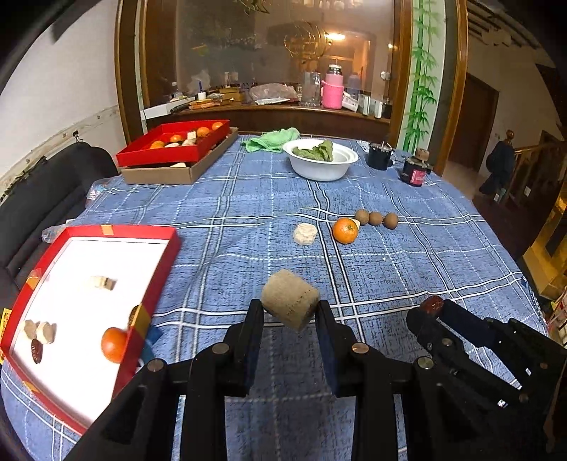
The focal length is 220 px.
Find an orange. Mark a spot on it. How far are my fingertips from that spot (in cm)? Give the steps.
Where the fingertips would meet: at (284, 308), depth ≈ 13.1 cm
Orange: at (345, 231), depth ≈ 26.4 cm
Ahead = object depth - fingertip depth = 26.4 - 13.1 = 13.3 cm
Right of the fingertips ≈ 7.6 cm
Down from the fingertips ≈ -5.9 cm
Straight-line distance = sqrt(ahead^2 + right^2 + down^2) = sqrt(13.3^2 + 7.6^2 + (-5.9)^2) = 16.4 cm
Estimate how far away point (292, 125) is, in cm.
74.6
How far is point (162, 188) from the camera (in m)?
0.386
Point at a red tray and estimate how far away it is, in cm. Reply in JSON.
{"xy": [138, 153], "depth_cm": 37.0}
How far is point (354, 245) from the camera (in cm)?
27.6
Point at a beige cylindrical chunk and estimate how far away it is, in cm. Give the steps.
Pixel: (288, 296)
Edge pixels: (266, 283), (312, 314)
Apparent size = sqrt((312 - 266)^2 + (314 - 283)^2) = 55 px
Actual size ≈ 2.9 cm
Distance = focal length * actual size / apparent size = 220 * 2.9 / 55 = 11.6 cm
